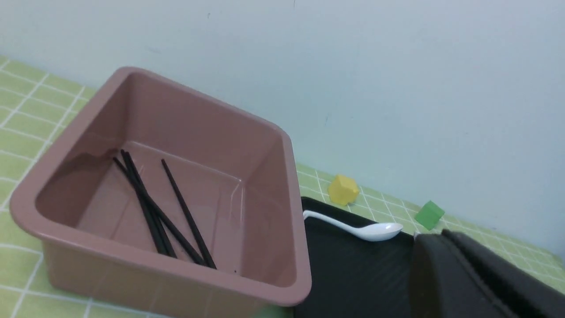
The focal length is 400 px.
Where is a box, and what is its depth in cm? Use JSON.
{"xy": [199, 123], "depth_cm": 51.0}
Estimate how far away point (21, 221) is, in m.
0.253
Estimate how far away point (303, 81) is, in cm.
60.7
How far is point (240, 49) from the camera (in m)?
0.568
